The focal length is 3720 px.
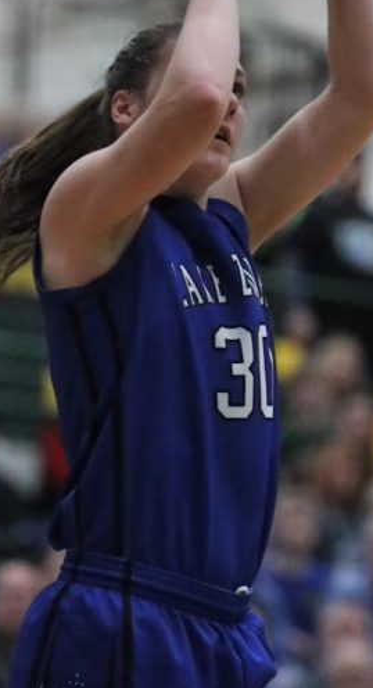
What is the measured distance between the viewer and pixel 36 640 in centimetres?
584

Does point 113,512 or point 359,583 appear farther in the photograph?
point 359,583

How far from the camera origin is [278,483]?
20.1ft

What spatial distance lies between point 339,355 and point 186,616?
1303cm

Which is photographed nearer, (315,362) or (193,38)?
(193,38)

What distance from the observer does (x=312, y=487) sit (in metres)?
16.7

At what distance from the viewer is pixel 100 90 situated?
6.22 metres

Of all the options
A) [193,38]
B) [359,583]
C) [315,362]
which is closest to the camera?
[193,38]

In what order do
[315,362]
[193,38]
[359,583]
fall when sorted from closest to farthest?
[193,38], [359,583], [315,362]

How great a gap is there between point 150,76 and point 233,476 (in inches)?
25.9

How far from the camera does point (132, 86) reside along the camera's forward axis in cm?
598

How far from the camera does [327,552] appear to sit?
52.1ft

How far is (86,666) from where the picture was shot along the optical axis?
5.72m

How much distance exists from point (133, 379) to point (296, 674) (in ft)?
25.7

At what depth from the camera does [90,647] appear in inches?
225

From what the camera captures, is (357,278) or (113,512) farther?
(357,278)

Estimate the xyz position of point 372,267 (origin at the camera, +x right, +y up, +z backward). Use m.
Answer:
(1.12, 0.46, -22.36)

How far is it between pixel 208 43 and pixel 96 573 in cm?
86

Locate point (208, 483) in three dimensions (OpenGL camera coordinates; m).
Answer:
(0.03, -0.21, -5.70)

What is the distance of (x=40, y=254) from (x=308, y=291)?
15916 mm

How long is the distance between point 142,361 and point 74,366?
17 cm

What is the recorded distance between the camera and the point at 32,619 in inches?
231

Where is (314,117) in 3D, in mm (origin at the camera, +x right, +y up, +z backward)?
(219, 390, -6394)
